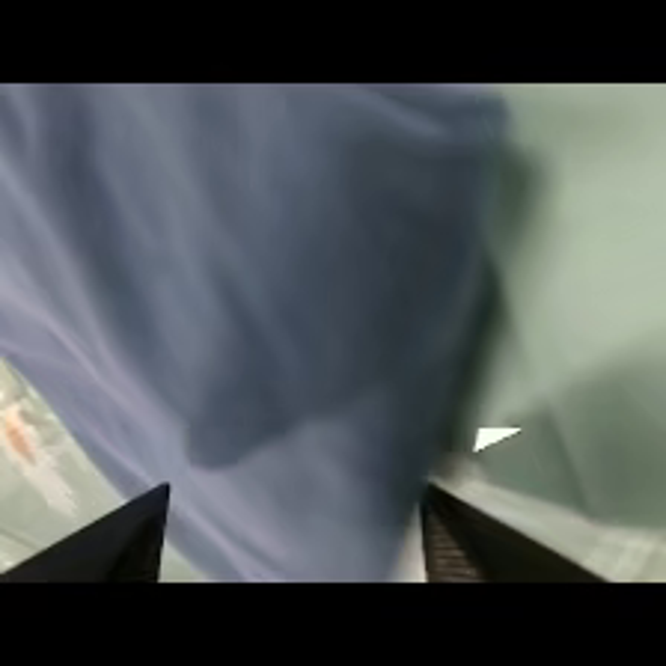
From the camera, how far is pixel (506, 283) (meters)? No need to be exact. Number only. 0.13
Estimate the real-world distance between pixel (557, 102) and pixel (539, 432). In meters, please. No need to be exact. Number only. 0.07
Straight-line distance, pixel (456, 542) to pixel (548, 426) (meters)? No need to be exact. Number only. 0.04
